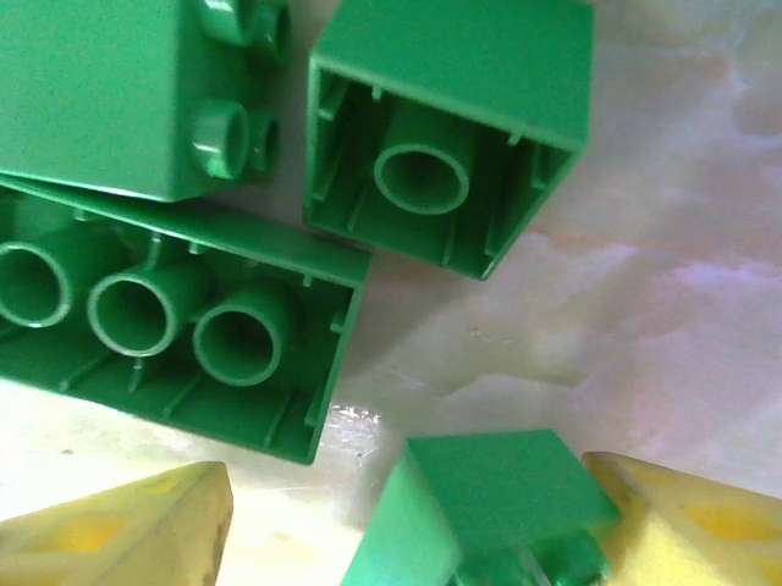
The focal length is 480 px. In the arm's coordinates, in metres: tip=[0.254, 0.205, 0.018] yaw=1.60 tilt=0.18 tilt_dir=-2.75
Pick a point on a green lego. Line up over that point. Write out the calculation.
Green lego: at (446, 67)
Spot straight below the gripper: (403, 480)
Gap right in the image ≈ 0.008 m
Gap up in the image ≈ 0.070 m
Image right, in the arm's axes = (cos(yaw), sin(yaw)) = (cos(1.60), sin(1.60)) = (-0.029, 1.000)
Image up, in the arm's axes = (-sin(yaw), cos(yaw)) = (-1.000, -0.029)
Move = gap right · image right + gap up · image up = 0.008 · (-0.029, 1.000) + 0.070 · (-1.000, -0.029) = (-0.070, 0.006) m
Target = tip + move = (0.254, 0.205) + (-0.070, 0.006) = (0.184, 0.211) m
Distance to move = √((-0.070)² + 0.006²) = 0.070 m
Lined up already (within 0.02 m)? 0.070 ≥ 0.02, so no
